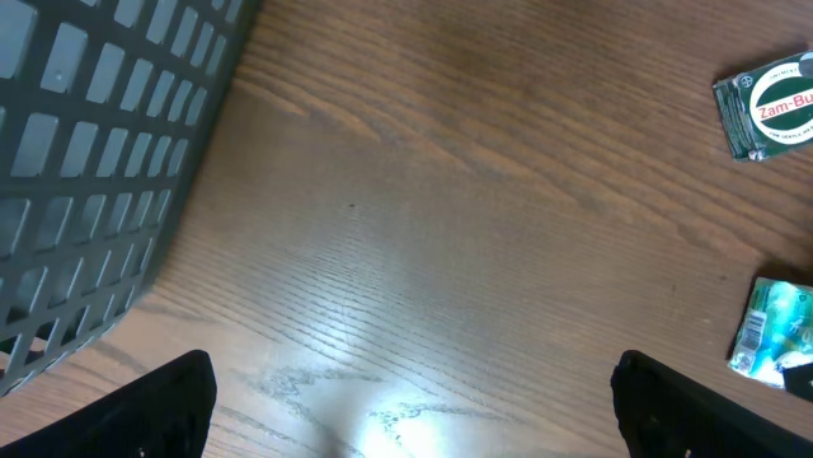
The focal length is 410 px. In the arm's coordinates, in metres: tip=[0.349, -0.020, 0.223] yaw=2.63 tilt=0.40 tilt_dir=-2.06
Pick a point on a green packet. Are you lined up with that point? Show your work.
Green packet: pixel (775, 336)
Going straight down, the gripper lands at: (411, 255)
Gap right in the picture ≈ 0.270 m
Gap up in the picture ≈ -0.054 m
Picture right, in the arm's axes = (cos(yaw), sin(yaw)) = (cos(2.63), sin(2.63)) = (-0.872, 0.490)
Picture up, in the arm's axes = (-sin(yaw), cos(yaw)) = (-0.490, -0.872)
Move = gap right × picture right + gap up × picture up = 0.270 × (-0.872, 0.490) + (-0.054) × (-0.490, -0.872) = (-0.209, 0.179) m
New position = tip + move = (0.349, -0.020) + (-0.209, 0.179) = (0.140, 0.159) m
Length of the move = √((-0.209)² + 0.179²) = 0.275 m
Lined up (within 0.02 m)? 0.275 ≥ 0.02, so no
